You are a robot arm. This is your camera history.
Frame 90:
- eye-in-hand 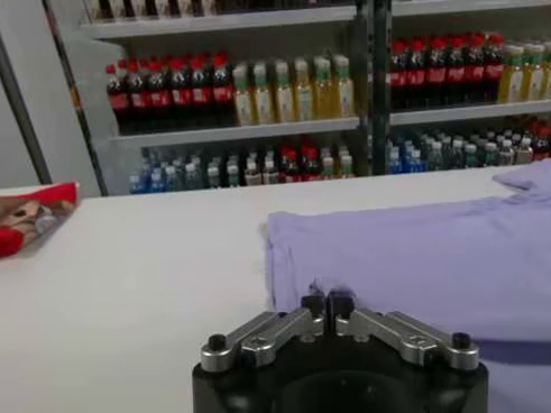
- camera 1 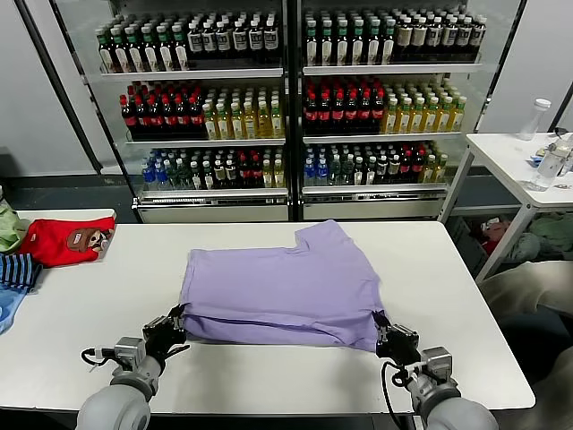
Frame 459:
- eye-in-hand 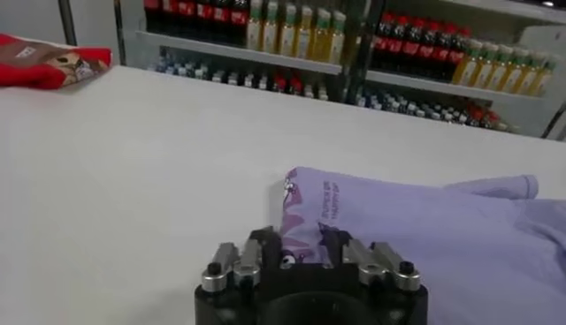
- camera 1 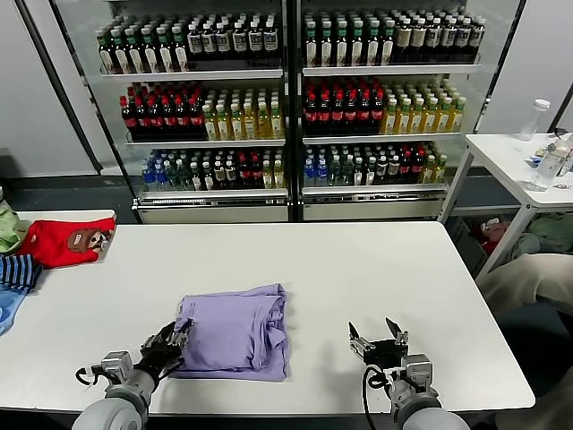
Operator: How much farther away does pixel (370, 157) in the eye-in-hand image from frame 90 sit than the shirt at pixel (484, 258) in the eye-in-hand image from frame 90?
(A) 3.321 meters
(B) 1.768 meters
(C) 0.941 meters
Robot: (C) 0.941 meters
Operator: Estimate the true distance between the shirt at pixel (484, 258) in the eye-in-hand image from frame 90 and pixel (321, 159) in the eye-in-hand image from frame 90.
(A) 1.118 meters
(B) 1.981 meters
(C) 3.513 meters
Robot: (A) 1.118 meters
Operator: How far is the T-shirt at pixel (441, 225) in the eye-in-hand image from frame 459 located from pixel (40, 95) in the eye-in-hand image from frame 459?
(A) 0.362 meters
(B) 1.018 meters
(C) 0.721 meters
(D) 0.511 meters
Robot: (D) 0.511 meters
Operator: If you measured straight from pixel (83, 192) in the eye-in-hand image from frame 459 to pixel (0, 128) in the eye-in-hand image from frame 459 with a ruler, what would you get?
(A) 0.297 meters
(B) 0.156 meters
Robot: (B) 0.156 meters
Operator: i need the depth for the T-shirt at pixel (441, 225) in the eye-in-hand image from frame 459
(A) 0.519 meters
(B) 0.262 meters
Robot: (B) 0.262 meters
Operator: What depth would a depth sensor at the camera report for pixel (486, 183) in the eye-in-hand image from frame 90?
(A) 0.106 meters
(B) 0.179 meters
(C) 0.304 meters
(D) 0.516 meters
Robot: (D) 0.516 meters
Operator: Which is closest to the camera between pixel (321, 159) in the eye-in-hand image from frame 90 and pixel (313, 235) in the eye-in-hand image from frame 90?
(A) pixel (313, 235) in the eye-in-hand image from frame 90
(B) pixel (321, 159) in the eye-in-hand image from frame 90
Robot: (A) pixel (313, 235) in the eye-in-hand image from frame 90
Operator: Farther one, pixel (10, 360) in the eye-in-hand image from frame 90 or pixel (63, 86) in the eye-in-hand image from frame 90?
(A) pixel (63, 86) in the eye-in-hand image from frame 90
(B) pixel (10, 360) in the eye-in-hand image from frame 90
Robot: (A) pixel (63, 86) in the eye-in-hand image from frame 90
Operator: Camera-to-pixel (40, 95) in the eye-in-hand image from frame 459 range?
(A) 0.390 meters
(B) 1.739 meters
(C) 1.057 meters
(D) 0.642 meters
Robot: (A) 0.390 meters
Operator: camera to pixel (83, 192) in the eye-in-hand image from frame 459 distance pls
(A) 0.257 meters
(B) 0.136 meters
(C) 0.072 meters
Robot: (A) 0.257 meters
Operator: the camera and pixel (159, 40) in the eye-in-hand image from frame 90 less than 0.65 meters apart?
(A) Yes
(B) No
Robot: (B) No
